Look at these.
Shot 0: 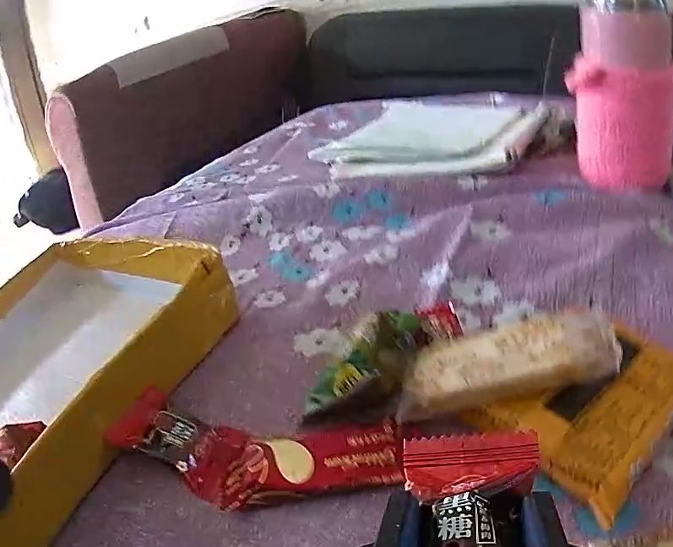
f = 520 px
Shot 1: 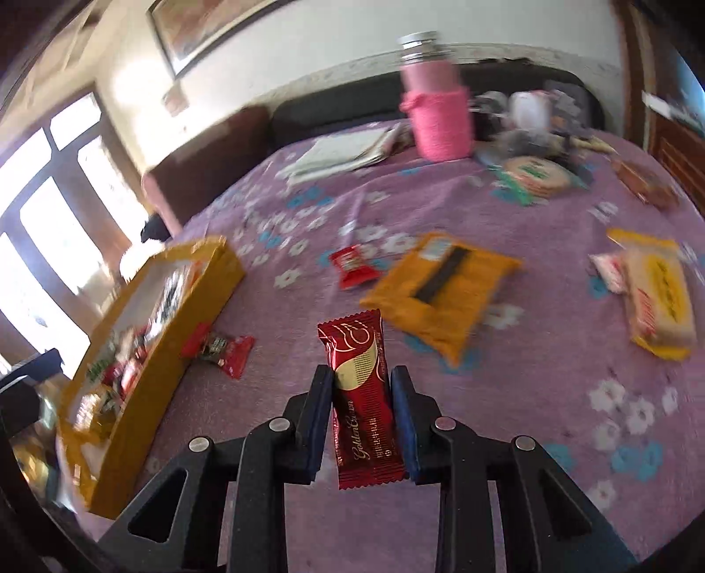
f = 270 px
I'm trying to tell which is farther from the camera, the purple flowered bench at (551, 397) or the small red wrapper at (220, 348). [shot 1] the small red wrapper
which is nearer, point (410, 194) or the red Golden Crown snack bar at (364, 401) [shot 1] the red Golden Crown snack bar at (364, 401)
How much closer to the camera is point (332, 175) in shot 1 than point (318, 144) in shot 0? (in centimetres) 23.1 cm
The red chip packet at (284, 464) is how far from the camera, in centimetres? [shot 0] approximately 19.2 cm
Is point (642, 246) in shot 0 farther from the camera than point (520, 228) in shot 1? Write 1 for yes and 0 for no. 1
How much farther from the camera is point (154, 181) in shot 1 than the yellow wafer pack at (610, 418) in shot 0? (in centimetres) 75.4 cm
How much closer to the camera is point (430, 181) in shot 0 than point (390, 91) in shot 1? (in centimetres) 66.5 cm
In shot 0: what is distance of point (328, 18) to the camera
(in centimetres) approximately 179.8 cm
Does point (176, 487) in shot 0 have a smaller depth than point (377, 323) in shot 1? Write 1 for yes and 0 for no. 0
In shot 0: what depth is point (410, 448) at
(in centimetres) approximately 12.7 cm
